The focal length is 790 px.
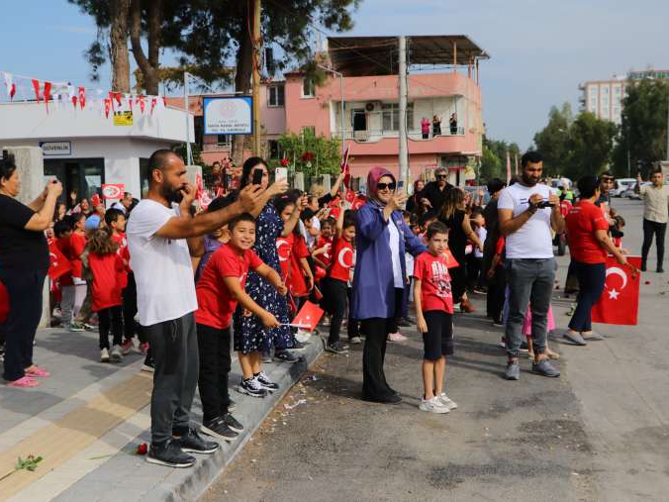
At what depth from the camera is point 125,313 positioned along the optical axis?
842cm

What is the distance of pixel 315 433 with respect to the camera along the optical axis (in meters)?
6.00

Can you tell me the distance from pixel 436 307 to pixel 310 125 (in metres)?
47.7

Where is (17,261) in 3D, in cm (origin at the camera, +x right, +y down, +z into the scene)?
(-282, 10, 692)

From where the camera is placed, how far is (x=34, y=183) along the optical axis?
32.4ft

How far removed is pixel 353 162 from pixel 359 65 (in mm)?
6943

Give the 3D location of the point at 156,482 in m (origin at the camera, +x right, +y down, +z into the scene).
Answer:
(-1.02, 1.32, 4.47)

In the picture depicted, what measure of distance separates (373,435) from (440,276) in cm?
152

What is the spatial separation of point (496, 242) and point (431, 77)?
4458 cm

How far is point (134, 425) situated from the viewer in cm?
566

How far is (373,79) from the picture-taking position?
2073 inches

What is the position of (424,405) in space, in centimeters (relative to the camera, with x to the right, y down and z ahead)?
(75, 129, 658)

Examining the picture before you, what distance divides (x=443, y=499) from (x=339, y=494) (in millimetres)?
615

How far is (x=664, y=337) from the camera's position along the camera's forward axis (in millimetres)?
9512

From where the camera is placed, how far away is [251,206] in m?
3.93

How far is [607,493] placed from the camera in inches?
186

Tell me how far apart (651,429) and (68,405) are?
4.56 m

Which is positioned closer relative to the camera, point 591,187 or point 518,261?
point 518,261

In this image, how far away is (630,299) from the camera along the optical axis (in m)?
9.31

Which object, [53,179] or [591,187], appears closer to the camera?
[53,179]

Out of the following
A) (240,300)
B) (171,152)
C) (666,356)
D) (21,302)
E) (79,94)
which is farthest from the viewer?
(79,94)

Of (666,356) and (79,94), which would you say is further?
(79,94)

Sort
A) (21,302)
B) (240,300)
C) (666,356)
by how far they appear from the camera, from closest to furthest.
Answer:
(240,300) → (21,302) → (666,356)
